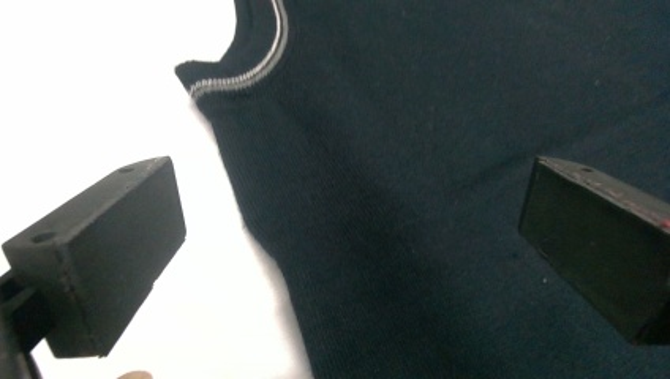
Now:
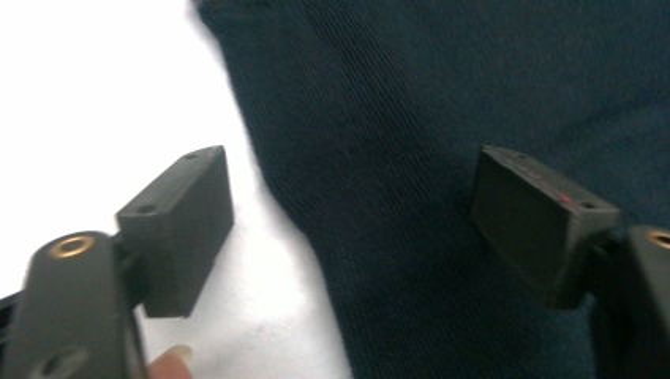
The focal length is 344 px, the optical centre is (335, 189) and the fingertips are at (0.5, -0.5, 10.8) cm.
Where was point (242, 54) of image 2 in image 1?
[228, 131]
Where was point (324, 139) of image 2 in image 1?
[291, 189]
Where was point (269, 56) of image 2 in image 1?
[245, 129]
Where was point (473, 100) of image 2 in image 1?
[412, 151]
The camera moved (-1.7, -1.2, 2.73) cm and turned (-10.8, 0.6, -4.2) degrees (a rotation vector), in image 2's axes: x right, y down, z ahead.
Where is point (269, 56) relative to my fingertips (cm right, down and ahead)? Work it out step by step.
In image 1: (245, 129)
Lens distortion: small
With the camera's turn undone = (245, 129) rotated by (10.8, -0.6, 4.2) degrees = (243, 52)
Disparity in x = 243 − 269 = -26 px
Pixels from centre = 243 − 335 = -92 px
Depth = (focal length × move right − pixels from centre × move ahead) / disparity = (344 × (-1.7) − (-92) × 2.73) / (-26) = (-584.8 − (-251.16)) / (-26) = -333.64 / (-26) = 12.8 cm
Right of the camera = (x − centre x) × depth / focal length = (269 − 335) × 12.8 / 344 = -2.5 cm
Down from the camera = (y − centre y) × depth / focal length = (56 − 189) × 12.8 / 344 = -4.9 cm
From the fingertips = (right, down, depth) − fingertips = (-2.5, -4.9, 12.8) − (0.5, -0.5, 10.8) = (-3.0, -4.4, 2.0) cm
Between the fingers? no
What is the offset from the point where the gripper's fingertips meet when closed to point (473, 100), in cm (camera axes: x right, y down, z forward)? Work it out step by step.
In image 1: (412, 151)
Lens distortion: small
With the camera's turn undone = (412, 151) rotated by (10.8, -0.6, 4.2) degrees = (416, 89)
Disparity in x = 416 − 473 = -57 px
Pixels from centre = 416 − 335 = 81 px
Depth = (focal length × move right − pixels from centre × move ahead) / disparity = (344 × (-1.7) − 81 × 2.73) / (-57) = (-584.8 − 221.13) / (-57) = -805.93 / (-57) = 14.1 cm
Right of the camera = (x − centre x) × depth / focal length = (473 − 335) × 14.1 / 344 = 5.7 cm
Down from the camera = (y − centre y) × depth / focal length = (100 − 189) × 14.1 / 344 = -3.6 cm
From the fingertips = (right, down, depth) − fingertips = (5.7, -3.6, 14.1) − (0.5, -0.5, 10.8) = (5.2, -3.1, 3.3) cm
Between the fingers? no
